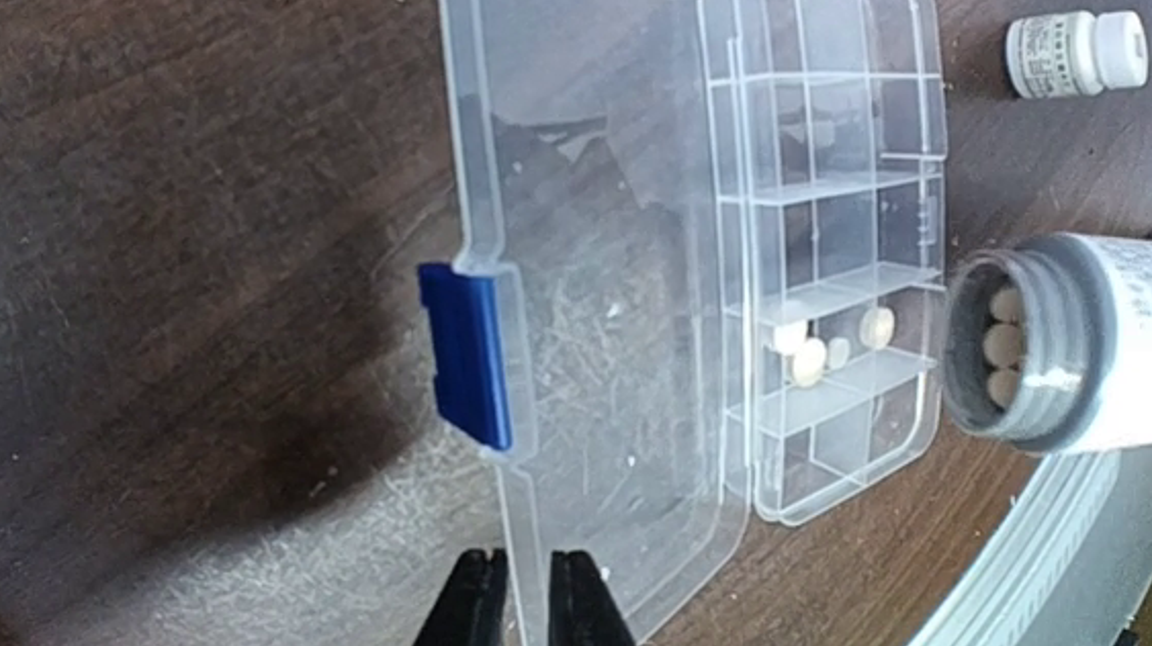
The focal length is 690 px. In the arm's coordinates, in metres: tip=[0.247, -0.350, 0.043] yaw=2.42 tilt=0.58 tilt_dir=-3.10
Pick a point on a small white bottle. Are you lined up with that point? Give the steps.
Small white bottle: at (1081, 52)
Going straight down, the gripper lands at: (448, 494)
Gap right in the picture ≈ 0.205 m
Gap up in the picture ≈ 0.108 m
Picture right, in the arm's axes = (cos(yaw), sin(yaw)) = (cos(2.42), sin(2.42)) = (-0.751, 0.661)
Picture up, in the arm's axes = (-sin(yaw), cos(yaw)) = (-0.661, -0.751)
Move = gap right · picture right + gap up · picture up = 0.205 · (-0.751, 0.661) + 0.108 · (-0.661, -0.751) = (-0.225, 0.054) m
Target = tip + move = (0.247, -0.350) + (-0.225, 0.054) = (0.022, -0.296) m
Distance to move = √((-0.225)² + 0.054²) = 0.231 m
Lined up (within 0.02 m)? 0.231 ≥ 0.02, so no
